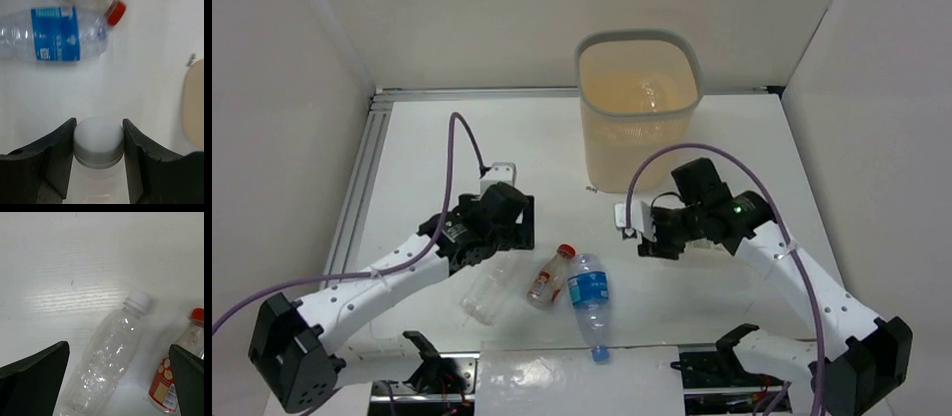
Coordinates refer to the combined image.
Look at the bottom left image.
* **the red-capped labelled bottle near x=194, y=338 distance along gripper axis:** 0.06 m
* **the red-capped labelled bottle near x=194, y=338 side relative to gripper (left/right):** right
